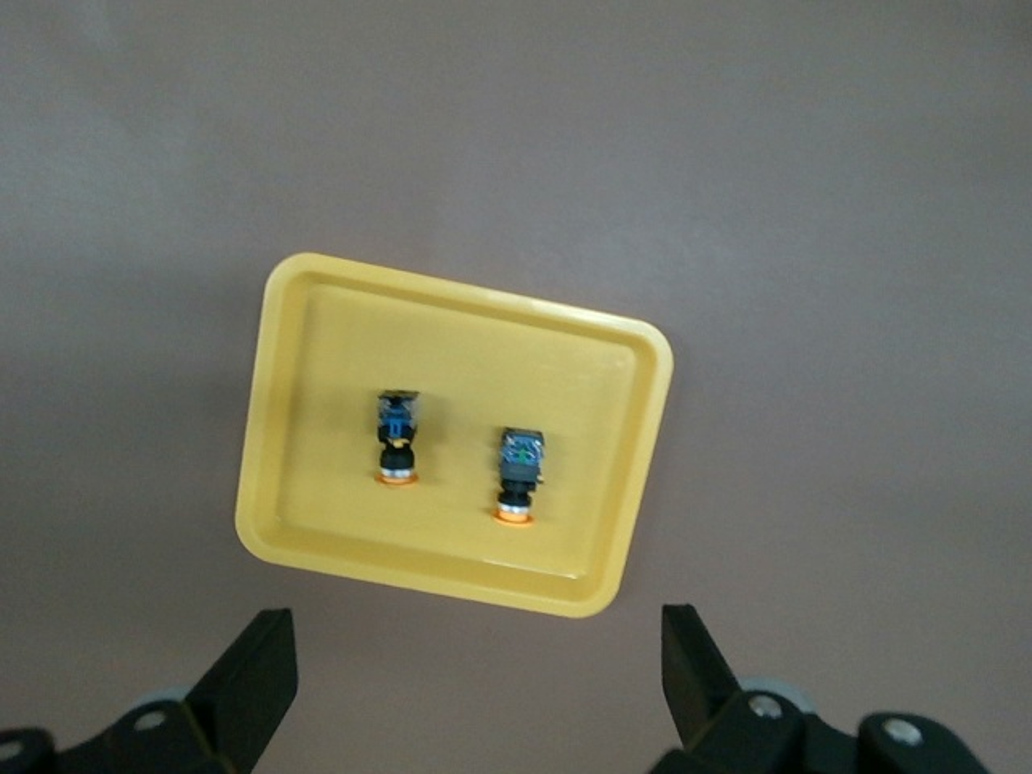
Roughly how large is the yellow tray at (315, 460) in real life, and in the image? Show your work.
Actual size ≈ 33.2 cm
Edge pixels: (250, 400), (646, 477)
Size in the image = sqrt((646 - 250)^2 + (477 - 400)^2) = 403 px
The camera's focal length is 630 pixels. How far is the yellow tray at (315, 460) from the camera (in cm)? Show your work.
Distance from the camera = focal length * actual size / size in the image = 630 * 33.2 / 403 = 51.9 cm
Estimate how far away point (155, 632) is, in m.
0.568
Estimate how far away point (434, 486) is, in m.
0.548
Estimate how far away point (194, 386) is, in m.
0.532
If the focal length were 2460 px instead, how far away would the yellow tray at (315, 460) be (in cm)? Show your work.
Distance from the camera = focal length * actual size / size in the image = 2460 * 33.2 / 403 = 202.7 cm
